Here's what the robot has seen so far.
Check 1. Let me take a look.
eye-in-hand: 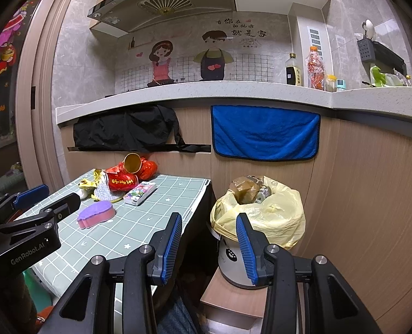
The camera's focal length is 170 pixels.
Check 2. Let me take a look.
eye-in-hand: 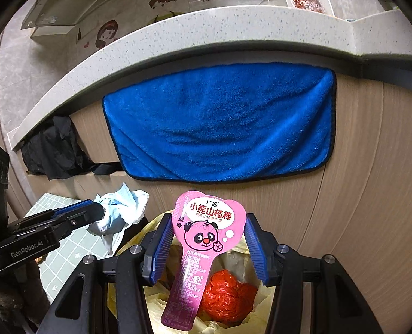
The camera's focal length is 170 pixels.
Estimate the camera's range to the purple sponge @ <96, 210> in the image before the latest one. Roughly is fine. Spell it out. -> thirty-five centimetres
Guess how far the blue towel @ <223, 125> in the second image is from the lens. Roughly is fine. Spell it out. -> twenty-two centimetres
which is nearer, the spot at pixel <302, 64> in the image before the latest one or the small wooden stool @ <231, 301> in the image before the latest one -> the small wooden stool @ <231, 301> in the image before the latest one
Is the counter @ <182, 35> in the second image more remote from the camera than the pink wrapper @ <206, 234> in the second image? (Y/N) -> Y
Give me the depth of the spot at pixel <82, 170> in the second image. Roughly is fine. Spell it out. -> thirty-five centimetres
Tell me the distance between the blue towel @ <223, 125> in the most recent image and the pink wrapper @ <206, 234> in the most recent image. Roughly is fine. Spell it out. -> fifteen centimetres
